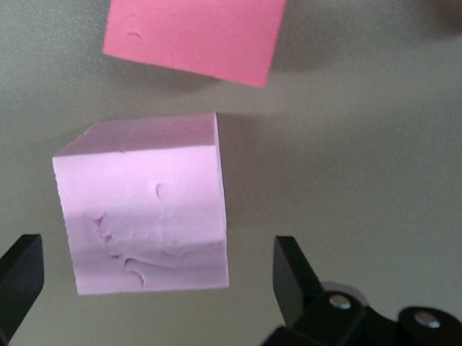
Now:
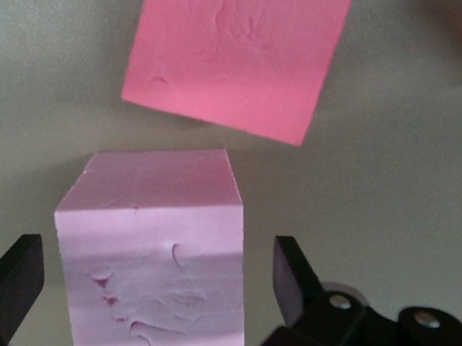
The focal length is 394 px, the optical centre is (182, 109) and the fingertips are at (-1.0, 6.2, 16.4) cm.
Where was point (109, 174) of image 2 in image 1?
[106, 133]
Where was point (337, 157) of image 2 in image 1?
[322, 115]
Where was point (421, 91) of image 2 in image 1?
[399, 48]
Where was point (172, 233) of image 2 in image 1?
[155, 174]
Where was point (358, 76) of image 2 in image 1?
[335, 37]
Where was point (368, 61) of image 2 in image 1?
[344, 22]
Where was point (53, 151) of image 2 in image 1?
[60, 121]
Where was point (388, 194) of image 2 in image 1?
[375, 151]
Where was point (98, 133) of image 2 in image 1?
[100, 103]
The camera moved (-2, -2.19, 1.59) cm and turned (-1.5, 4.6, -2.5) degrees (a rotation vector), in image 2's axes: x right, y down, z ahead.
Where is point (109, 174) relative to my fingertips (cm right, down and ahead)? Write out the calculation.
In image 1: (106, 133)
Lens distortion: small
Corrected for the turn = (106, 133) rotated by (1.5, -4.6, 2.5) degrees = (72, 119)
Shift in y = 119 − 174 = -55 px
Pixels from centre = 119 − 109 = 10 px
Depth = (focal length × move down − pixels from centre × move ahead) / shift = (394 × (-2.19) − 10 × 1.59) / (-55) = (-862.86 − 15.9) / (-55) = -878.76 / (-55) = 16.0 cm
Right of the camera = (x − centre x) × depth / focal length = (109 − 182) × 16.0 / 394 = -3.0 cm
Down from the camera = (y − centre y) × depth / focal length = (174 − 109) × 16.0 / 394 = 2.6 cm
Offset = (right, down, depth) − fingertips = (-3.0, 2.6, 16.0) − (-1.0, 6.2, 16.4) = (-2.0, -3.6, -0.4) cm
Would closing now pinch that exact spot? no
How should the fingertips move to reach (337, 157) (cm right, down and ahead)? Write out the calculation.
In image 1: (322, 115)
Lens distortion: small
Corrected for the turn = (322, 115) rotated by (1.5, -4.6, 2.5) degrees = (287, 110)
Shift in x = 287 − 337 = -50 px
Pixels from centre = 287 − 182 = 105 px
Depth = (focal length × move right − pixels from centre × move ahead) / shift = (394 × (-2) − 105 × 1.59) / (-50) = (-788 − 166.95) / (-50) = -954.95 / (-50) = 19.1 cm
Right of the camera = (x − centre x) × depth / focal length = (337 − 182) × 19.1 / 394 = 7.5 cm
Down from the camera = (y − centre y) × depth / focal length = (157 − 109) × 19.1 / 394 = 2.3 cm
Offset = (right, down, depth) − fingertips = (7.5, 2.3, 19.1) − (-1.0, 6.2, 16.4) = (8.5, -3.9, 2.7) cm
Would closing now pinch that exact spot? no
